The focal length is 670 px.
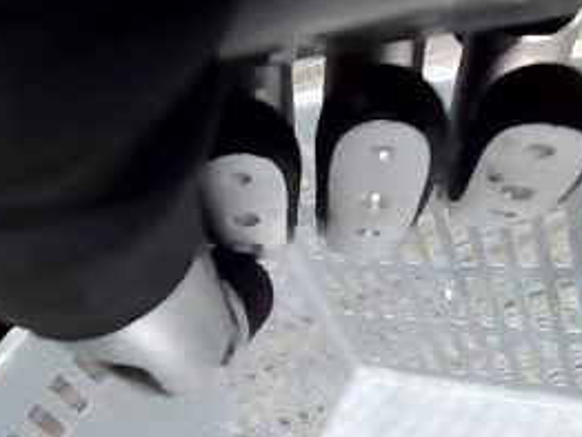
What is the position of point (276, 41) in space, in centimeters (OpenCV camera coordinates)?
(-0.1, -1.7, 6.7)

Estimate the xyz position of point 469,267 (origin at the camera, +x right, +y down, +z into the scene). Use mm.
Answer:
(77, 21, 295)

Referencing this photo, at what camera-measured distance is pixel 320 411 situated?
36.7 centimetres

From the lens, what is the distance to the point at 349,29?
66mm

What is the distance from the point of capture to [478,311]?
0.314 m

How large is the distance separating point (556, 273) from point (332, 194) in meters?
0.202

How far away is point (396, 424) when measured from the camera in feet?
1.172

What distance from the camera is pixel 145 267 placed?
0.078m

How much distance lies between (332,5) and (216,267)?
0.049 metres

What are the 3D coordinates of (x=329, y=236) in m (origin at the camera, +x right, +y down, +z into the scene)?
(0.006, 0.003, 0.112)

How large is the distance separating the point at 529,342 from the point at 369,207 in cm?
23.8

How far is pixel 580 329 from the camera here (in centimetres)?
29.4

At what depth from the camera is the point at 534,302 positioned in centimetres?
29.4

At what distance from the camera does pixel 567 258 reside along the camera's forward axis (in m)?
0.269

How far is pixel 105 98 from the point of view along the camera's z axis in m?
0.058

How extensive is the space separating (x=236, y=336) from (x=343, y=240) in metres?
0.024

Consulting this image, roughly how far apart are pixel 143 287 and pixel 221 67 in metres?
0.029

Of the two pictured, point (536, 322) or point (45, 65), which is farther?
point (536, 322)

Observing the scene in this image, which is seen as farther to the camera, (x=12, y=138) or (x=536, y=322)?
(x=536, y=322)

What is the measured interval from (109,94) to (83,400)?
0.705 feet
